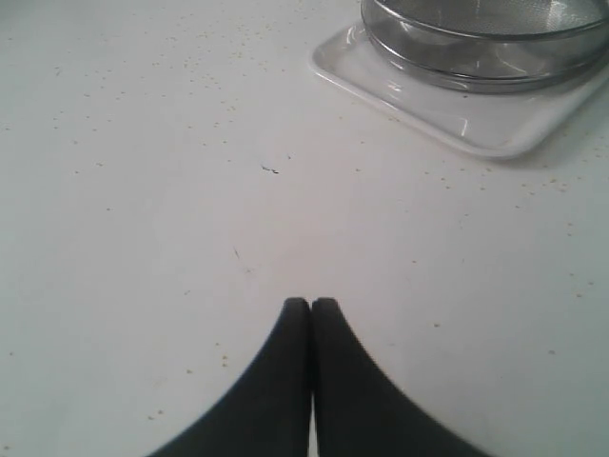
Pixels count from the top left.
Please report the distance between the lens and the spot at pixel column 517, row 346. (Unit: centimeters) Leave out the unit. 21.0
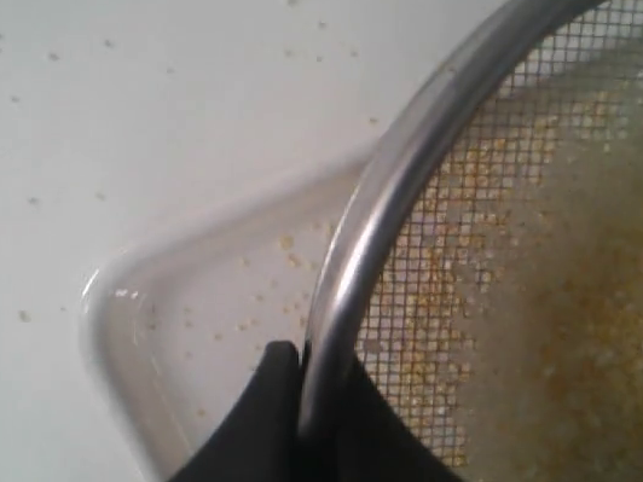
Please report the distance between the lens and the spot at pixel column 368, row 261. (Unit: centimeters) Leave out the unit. 8.6
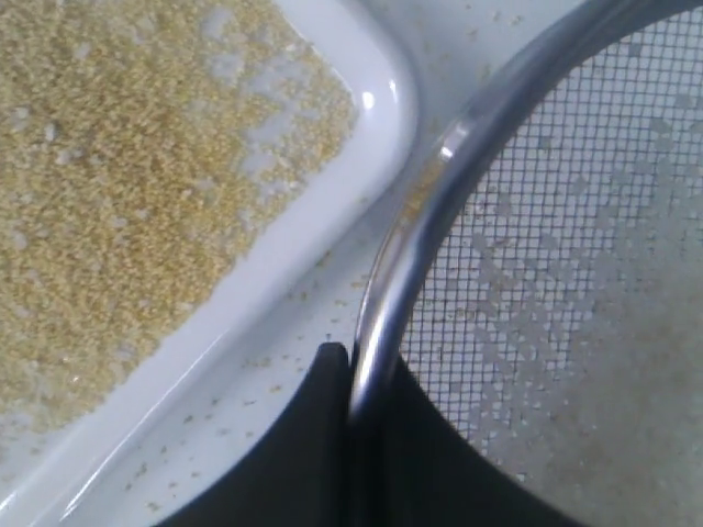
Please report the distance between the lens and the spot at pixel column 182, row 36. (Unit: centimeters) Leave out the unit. 16.2
